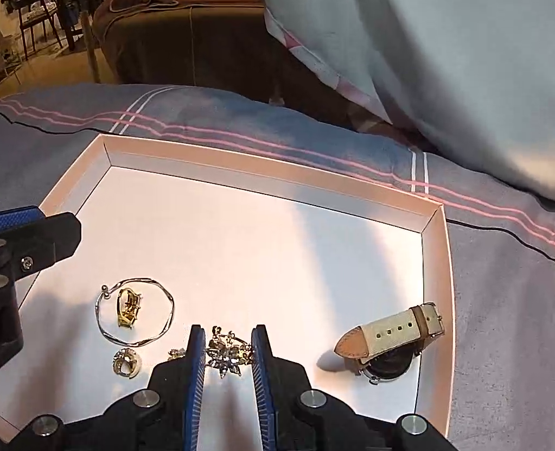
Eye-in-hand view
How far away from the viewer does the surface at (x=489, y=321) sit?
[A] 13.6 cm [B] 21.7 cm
B
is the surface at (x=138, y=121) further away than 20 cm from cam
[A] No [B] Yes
B
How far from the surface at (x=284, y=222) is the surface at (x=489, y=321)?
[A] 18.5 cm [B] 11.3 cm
A
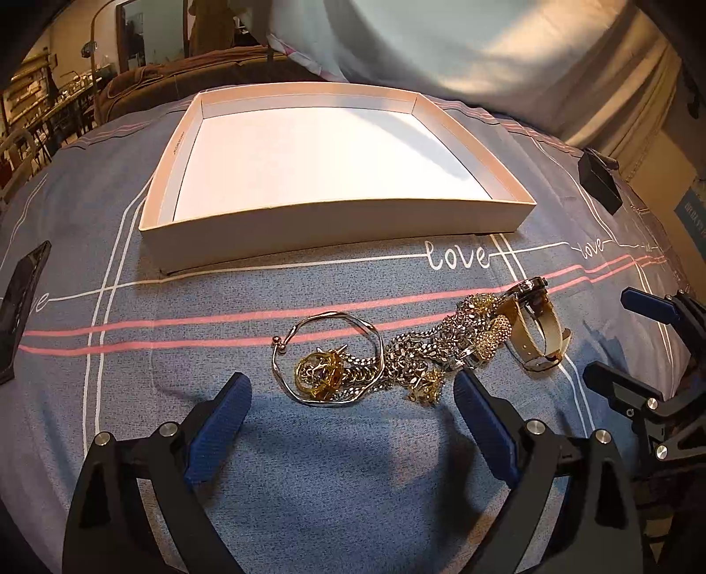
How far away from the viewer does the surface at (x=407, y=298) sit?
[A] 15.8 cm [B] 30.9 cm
A
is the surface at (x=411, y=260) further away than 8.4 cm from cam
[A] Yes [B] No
A
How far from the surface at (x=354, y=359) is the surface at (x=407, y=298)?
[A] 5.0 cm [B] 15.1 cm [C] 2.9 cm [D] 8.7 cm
A
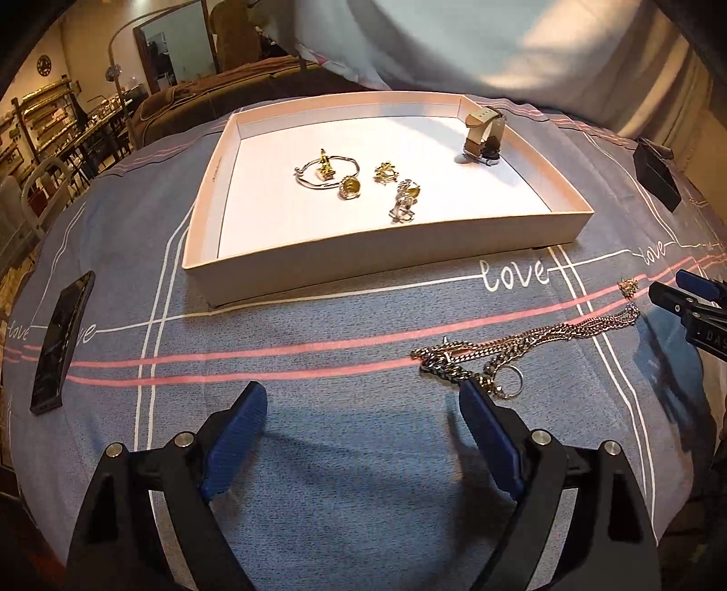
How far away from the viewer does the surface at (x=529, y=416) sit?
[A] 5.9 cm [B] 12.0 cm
B
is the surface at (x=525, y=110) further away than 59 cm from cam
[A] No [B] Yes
A
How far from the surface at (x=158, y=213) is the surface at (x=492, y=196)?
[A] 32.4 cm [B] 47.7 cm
A
